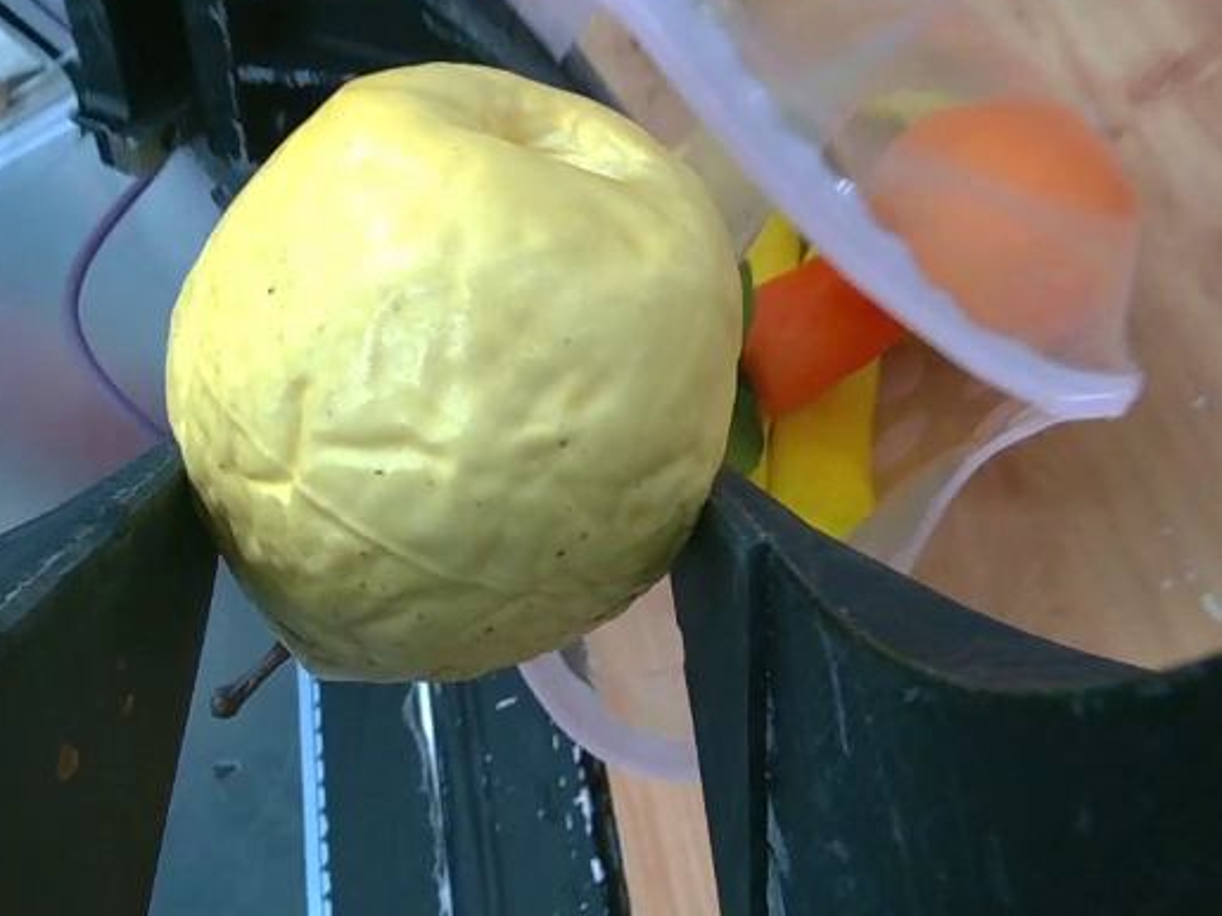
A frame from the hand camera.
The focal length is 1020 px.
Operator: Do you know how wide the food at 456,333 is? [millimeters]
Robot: roughly 66 mm
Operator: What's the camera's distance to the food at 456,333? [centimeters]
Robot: 10.0 cm.
